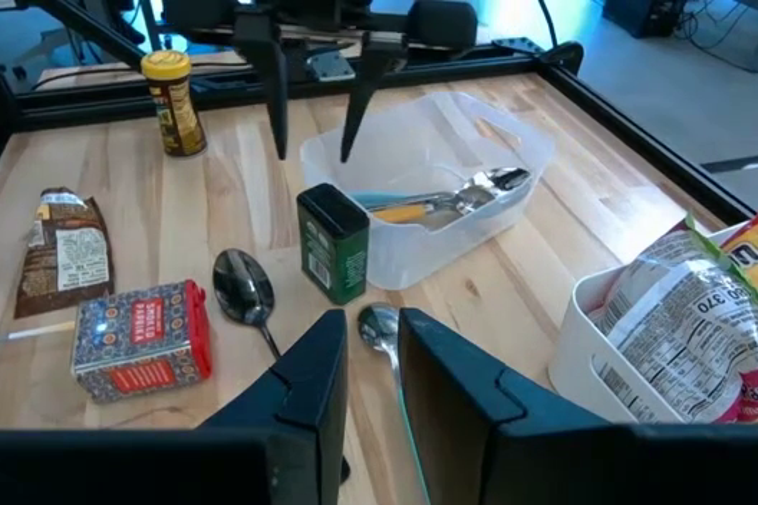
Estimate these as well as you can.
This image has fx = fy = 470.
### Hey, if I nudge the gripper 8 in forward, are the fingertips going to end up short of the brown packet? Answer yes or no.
yes

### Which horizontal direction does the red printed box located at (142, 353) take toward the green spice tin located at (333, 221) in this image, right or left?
right

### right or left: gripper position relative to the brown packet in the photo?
right

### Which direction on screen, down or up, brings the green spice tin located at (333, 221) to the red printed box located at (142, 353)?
down

